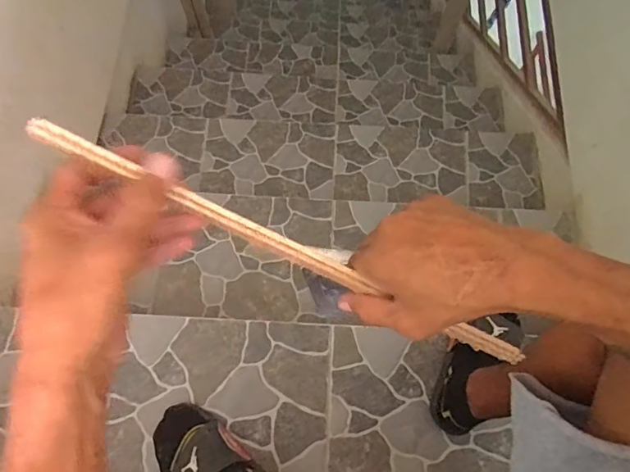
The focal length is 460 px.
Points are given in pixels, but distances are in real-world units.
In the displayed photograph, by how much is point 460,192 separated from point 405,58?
764 millimetres

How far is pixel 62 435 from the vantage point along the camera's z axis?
0.733 ft

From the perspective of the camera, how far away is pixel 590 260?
0.867 ft

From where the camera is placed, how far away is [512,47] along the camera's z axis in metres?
1.545

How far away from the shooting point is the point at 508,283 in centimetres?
25.8

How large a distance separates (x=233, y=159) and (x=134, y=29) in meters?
0.621

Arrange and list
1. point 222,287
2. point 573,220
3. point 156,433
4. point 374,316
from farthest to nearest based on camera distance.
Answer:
point 573,220 > point 222,287 > point 156,433 > point 374,316

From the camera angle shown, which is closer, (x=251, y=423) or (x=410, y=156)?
(x=251, y=423)

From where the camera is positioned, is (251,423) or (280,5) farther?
(280,5)

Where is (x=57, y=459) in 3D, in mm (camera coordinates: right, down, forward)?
(-125, 108, 221)

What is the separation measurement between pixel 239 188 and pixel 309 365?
2.172 ft

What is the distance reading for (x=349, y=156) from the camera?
131.7 centimetres

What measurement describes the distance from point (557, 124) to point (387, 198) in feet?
1.616

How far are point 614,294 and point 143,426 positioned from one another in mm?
701

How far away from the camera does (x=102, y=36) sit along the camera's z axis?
1.272 metres

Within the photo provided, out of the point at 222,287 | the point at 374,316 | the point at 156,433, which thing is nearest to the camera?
the point at 374,316

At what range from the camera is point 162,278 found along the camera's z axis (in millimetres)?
998

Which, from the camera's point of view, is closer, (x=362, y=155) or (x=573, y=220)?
(x=573, y=220)

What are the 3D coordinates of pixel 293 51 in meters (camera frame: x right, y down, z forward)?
(-0.085, -0.726, 1.785)

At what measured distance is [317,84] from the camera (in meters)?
1.567

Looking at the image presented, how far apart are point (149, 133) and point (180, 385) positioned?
2.678 ft

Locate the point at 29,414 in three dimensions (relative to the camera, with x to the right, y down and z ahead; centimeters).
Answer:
(-13.8, 8.6, 22.0)

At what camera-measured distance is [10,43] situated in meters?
0.933
